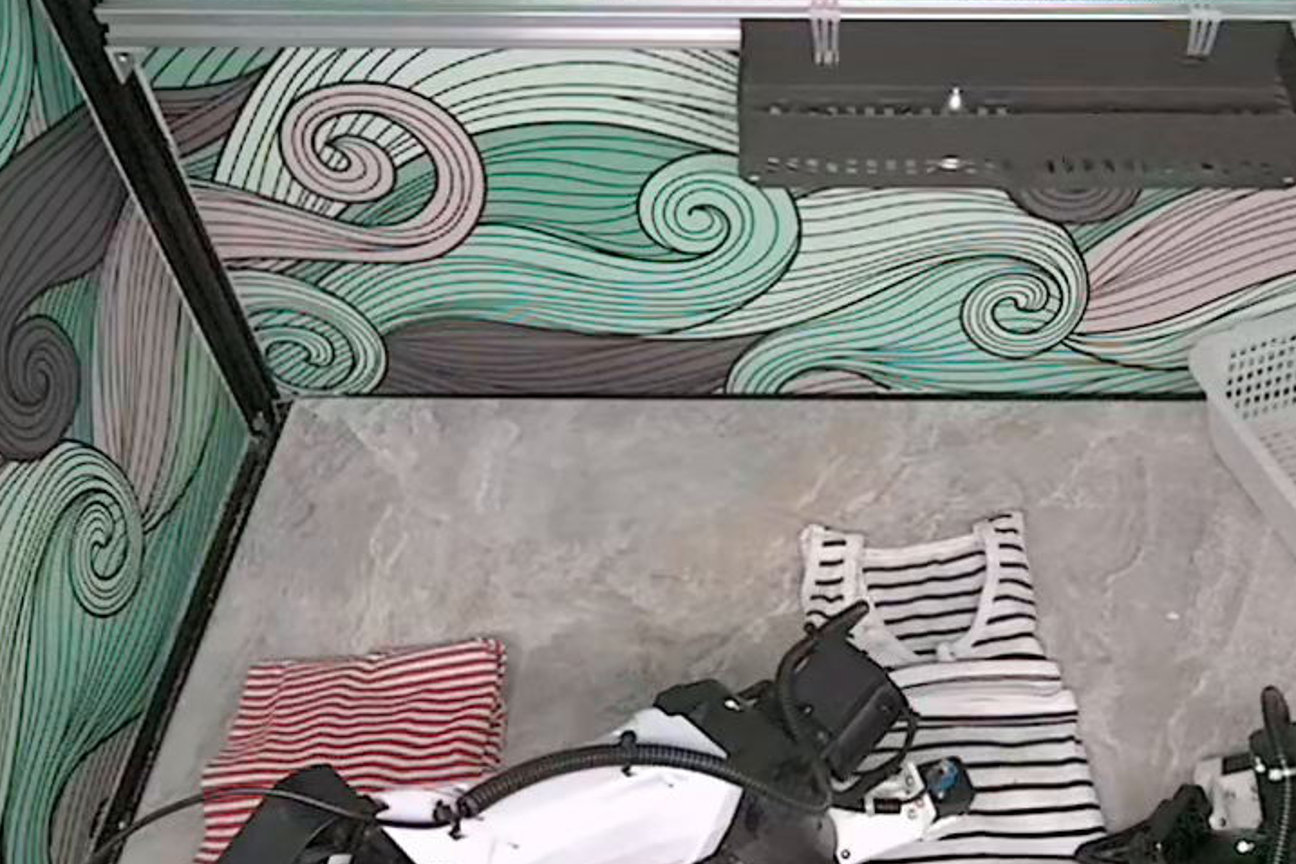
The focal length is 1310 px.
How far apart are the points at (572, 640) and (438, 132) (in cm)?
42.6
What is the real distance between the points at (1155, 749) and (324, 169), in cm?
81.8
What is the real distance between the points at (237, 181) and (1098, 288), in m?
0.746
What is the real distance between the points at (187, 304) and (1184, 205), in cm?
86.7
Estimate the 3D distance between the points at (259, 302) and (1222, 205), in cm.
85.4
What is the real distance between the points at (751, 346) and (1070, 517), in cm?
33.6
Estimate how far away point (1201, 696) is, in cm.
103.1
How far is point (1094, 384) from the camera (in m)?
1.269
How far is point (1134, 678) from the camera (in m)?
1.039
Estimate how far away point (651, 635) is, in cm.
106.9
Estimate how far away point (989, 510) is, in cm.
114.6
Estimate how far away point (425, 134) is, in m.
1.071
